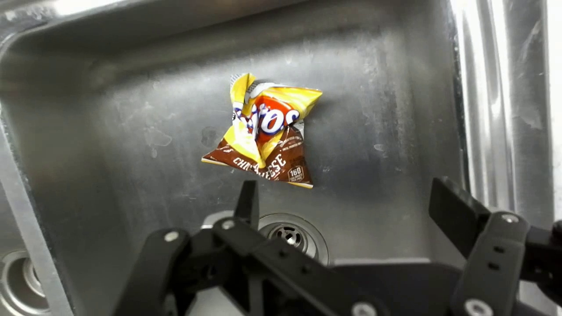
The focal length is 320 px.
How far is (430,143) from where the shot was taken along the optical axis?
310 mm

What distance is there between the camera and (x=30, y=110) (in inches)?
11.44

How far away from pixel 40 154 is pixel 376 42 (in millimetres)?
342

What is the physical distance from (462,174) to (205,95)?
270 millimetres

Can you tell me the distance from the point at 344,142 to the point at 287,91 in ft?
0.309

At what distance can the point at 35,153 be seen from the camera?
0.959 ft

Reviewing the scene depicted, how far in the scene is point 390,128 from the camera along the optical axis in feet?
1.136

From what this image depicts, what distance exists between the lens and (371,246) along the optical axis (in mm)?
383

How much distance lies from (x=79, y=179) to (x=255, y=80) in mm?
213

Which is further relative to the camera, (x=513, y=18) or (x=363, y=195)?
(x=363, y=195)

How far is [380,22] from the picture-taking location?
12.64 inches

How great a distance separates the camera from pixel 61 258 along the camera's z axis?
0.302 m

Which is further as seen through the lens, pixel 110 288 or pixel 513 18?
pixel 110 288

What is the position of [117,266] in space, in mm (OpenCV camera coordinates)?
(-192, 129, 370)

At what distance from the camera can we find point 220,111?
37.0 cm

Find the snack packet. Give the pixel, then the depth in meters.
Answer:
(270, 132), 0.317 meters

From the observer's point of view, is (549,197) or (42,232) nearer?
(549,197)

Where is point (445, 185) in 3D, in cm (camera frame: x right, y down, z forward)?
(7.4, 1.4, 14.6)
